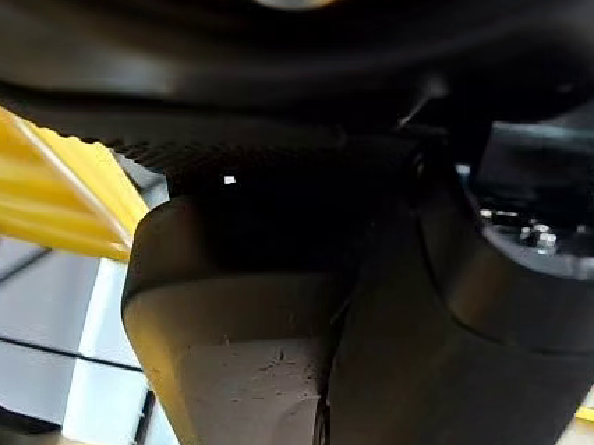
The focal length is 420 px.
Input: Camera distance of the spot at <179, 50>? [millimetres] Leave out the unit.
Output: 55
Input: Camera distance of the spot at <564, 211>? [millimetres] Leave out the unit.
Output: 61
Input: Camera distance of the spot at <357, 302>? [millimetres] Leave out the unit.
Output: 75
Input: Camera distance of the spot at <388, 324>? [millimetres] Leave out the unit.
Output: 69
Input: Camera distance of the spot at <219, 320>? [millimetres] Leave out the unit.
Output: 82
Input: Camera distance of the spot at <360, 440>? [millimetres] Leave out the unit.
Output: 79
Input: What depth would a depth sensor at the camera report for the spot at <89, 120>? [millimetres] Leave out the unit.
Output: 63
